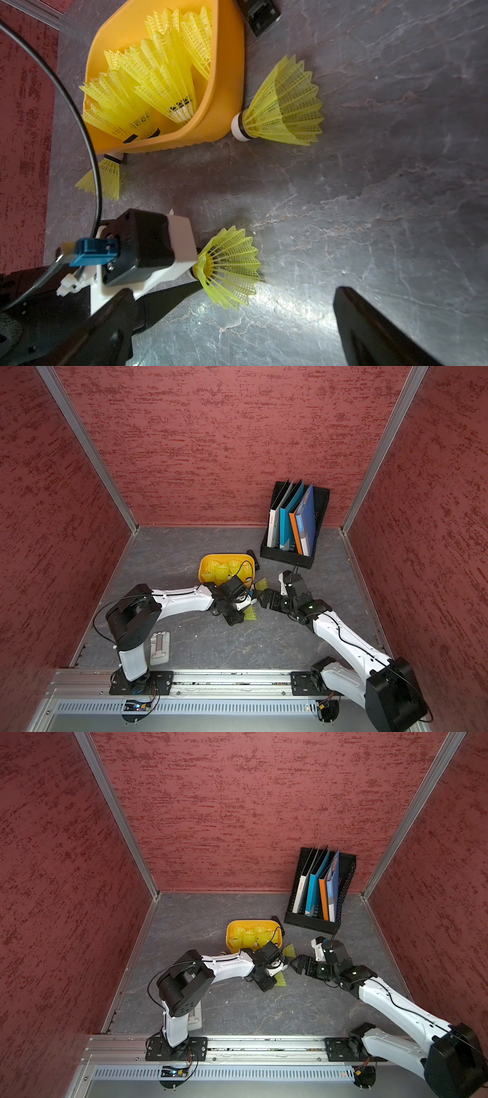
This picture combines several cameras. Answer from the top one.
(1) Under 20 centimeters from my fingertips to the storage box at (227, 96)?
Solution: yes
